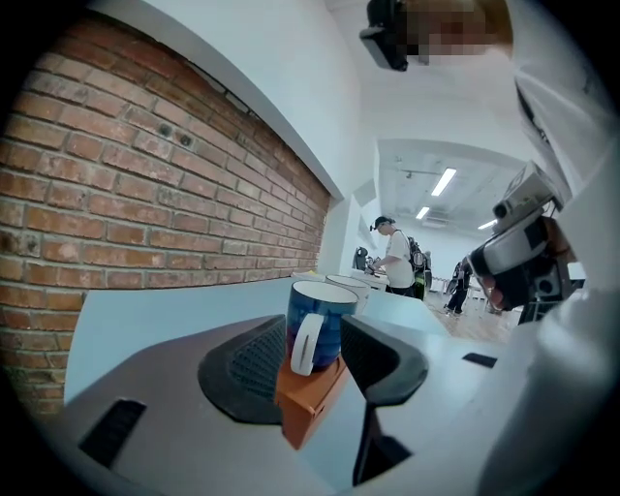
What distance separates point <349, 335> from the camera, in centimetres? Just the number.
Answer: 8.4
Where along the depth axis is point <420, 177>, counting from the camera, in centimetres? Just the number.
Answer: 269.4
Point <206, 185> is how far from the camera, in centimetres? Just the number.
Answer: 38.5
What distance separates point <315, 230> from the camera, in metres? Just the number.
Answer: 1.083
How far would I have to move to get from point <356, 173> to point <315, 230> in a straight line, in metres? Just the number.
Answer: 0.603
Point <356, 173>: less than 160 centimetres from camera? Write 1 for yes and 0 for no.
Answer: 1
